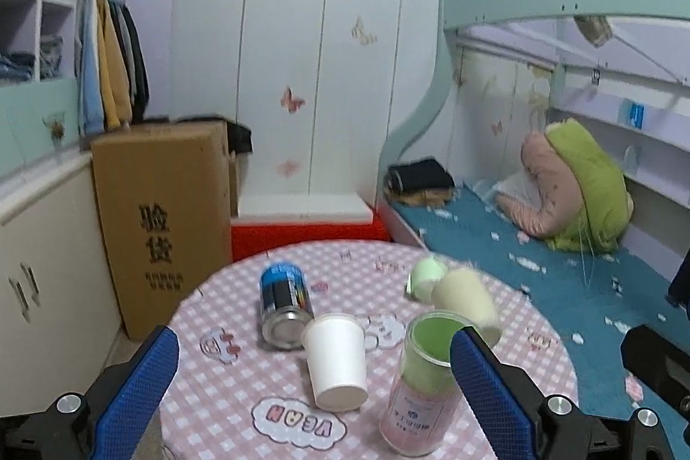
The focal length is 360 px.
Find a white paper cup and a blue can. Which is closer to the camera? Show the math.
White paper cup: pixel (335, 339), depth ≈ 35.8 cm
Blue can: pixel (285, 300), depth ≈ 41.4 cm
Comparison: 35.8 < 41.4
Answer: white paper cup
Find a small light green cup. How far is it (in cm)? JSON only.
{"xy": [425, 355], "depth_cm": 24.3}
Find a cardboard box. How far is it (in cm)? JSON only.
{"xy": [162, 179], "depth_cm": 106.9}
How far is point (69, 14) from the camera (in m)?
0.890
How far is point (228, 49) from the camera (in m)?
1.557
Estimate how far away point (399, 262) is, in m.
0.639
